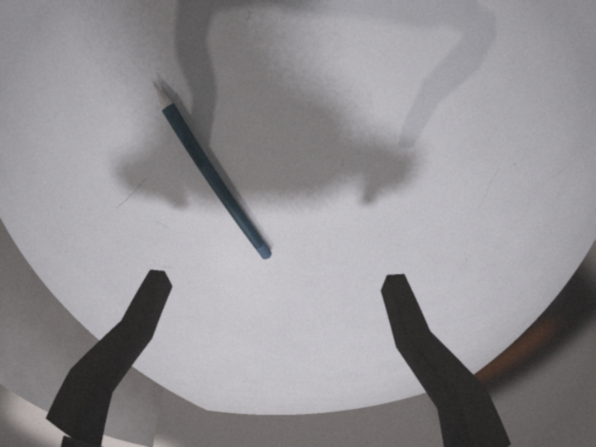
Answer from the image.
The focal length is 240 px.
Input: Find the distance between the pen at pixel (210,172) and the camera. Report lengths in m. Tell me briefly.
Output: It's 0.116 m away.
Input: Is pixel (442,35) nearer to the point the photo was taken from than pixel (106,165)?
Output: yes
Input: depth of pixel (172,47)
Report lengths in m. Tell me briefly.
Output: Somewhere near 0.081 m.
